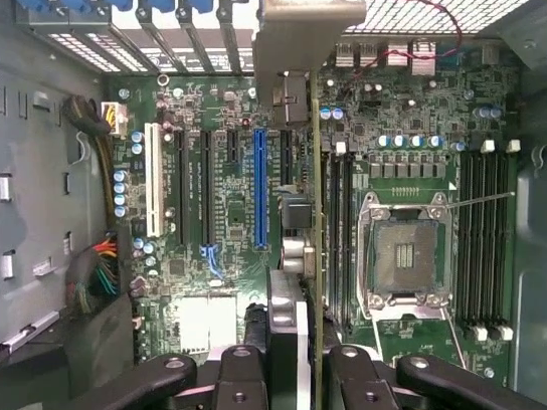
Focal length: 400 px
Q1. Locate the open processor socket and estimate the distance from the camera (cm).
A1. x=405, y=253, 31.9 cm

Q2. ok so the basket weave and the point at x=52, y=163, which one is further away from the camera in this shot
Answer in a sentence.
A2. I can't find the basket weave in this picture.

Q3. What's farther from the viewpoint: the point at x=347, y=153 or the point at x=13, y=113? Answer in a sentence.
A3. Of the point at x=347, y=153 and the point at x=13, y=113, the camera is farther from the point at x=347, y=153.

